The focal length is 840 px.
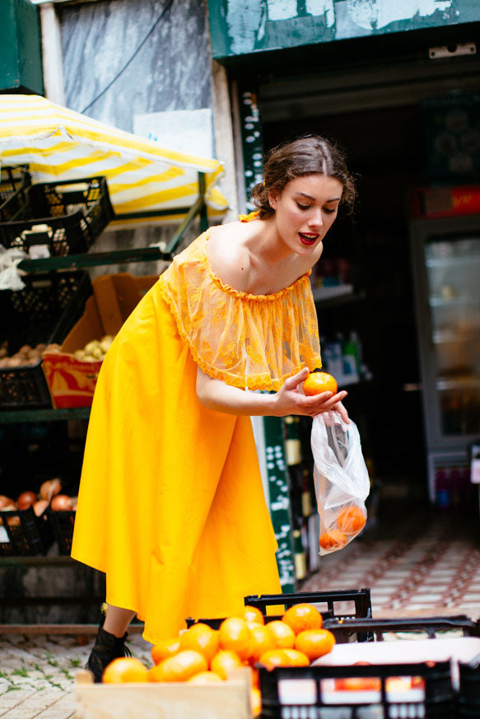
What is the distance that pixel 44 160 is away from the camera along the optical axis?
174 inches

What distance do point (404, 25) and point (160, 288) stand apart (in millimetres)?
2143

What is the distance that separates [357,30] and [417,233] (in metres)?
4.08

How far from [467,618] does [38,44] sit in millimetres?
4104

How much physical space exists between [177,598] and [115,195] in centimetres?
253

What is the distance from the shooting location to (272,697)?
1.88m

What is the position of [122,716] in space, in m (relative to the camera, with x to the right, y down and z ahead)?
(-0.27, 0.82, 1.93)

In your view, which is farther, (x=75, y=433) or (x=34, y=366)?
(x=75, y=433)

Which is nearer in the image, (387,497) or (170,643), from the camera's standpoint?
(170,643)

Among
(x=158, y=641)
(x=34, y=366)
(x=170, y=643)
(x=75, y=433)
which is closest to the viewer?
(x=170, y=643)

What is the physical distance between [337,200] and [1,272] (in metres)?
2.12

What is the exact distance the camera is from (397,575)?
5509mm

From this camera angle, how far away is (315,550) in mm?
5664

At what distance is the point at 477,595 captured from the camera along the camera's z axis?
15.6ft

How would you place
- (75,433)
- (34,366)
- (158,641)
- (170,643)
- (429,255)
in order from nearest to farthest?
(170,643)
(158,641)
(34,366)
(75,433)
(429,255)

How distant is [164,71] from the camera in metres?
4.84

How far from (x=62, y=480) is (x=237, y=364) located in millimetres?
2305

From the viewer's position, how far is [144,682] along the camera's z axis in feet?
6.93

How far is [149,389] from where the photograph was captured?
3112mm

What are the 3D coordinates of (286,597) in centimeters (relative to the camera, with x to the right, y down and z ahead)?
(15, 76, 267)

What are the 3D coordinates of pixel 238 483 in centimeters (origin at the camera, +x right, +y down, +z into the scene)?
(-1, 48, 321)

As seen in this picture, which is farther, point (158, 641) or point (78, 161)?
point (78, 161)

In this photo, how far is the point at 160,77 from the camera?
15.9ft
